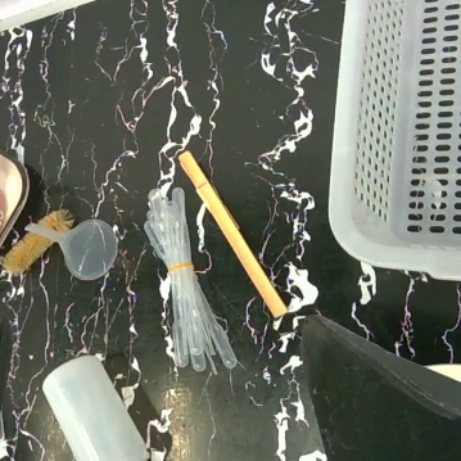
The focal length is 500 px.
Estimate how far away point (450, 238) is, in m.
0.380
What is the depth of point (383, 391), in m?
0.095
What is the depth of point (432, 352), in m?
0.377
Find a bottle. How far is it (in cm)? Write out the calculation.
Location: (102, 435)
Endpoints: (76, 458), (136, 429)
Span in pixels = √((136 - 76)² + (458 - 429)²) = 67 px
Physical span ≈ 5.8 cm
Distance from the camera = focal length · physical span / span in pixels = 500 · 5.8 / 67 = 43.3 cm
